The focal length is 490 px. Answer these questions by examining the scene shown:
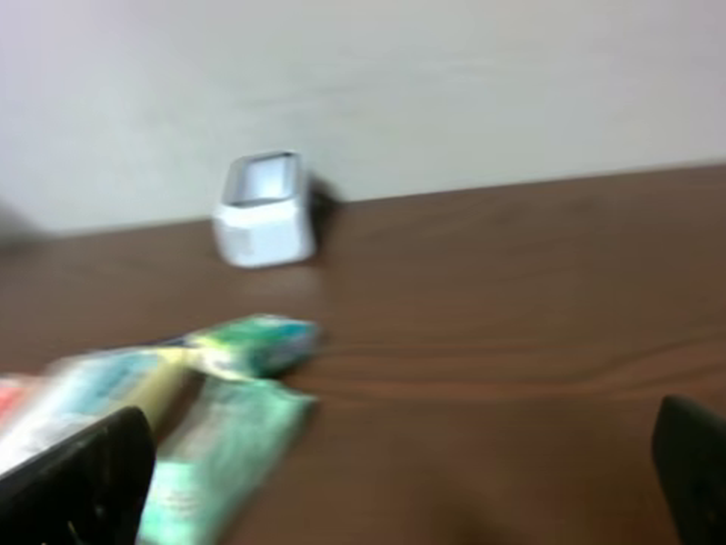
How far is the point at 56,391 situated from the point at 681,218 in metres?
0.527

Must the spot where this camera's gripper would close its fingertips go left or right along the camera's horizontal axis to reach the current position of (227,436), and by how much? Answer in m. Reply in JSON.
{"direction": "left", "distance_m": 0.083}

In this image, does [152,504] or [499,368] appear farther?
[499,368]

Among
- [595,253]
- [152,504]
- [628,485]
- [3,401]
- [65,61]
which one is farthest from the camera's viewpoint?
[65,61]

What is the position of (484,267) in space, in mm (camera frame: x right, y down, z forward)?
(110, -5, 437)

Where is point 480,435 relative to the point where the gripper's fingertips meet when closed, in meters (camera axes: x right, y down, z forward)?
(0.064, 0.063, 0.195)

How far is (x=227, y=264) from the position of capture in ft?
1.824

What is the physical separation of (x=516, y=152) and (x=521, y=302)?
23.7 cm

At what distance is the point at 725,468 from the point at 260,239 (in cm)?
46.4

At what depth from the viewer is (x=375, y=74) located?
533mm

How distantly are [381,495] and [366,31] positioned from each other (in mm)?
445

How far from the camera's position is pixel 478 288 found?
412 mm

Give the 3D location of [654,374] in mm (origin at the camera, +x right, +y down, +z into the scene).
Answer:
(183, 64, 294)

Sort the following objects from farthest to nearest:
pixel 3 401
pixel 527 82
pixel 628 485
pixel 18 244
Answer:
pixel 18 244 → pixel 527 82 → pixel 3 401 → pixel 628 485

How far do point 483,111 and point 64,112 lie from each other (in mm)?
514

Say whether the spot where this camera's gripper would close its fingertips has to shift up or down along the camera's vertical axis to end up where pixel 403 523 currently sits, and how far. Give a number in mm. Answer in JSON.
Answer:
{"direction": "down", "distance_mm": 96}

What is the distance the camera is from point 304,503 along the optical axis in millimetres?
279

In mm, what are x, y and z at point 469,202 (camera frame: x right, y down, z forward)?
(123, -80, 554)

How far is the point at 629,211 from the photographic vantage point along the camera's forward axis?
0.461 m

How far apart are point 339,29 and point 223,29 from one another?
0.425ft

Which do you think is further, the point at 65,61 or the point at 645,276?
the point at 65,61

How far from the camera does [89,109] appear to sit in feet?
2.038

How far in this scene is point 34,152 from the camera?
2.203ft

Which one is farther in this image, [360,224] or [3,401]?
[360,224]

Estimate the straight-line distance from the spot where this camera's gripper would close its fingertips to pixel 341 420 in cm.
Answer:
23.9

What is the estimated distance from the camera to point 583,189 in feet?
1.701

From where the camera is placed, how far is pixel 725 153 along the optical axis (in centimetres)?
50.7
